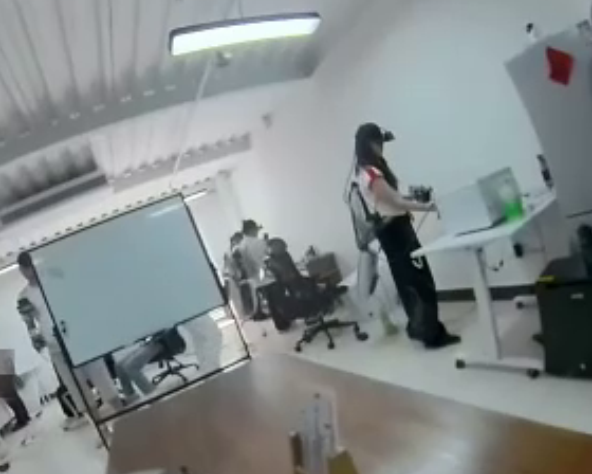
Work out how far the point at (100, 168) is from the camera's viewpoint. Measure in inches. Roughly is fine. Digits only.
143
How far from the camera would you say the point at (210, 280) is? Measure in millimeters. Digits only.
2250
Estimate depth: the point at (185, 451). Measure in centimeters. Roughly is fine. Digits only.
54
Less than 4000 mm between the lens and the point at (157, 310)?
Yes
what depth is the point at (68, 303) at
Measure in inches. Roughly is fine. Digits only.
70
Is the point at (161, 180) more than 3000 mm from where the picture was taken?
Yes
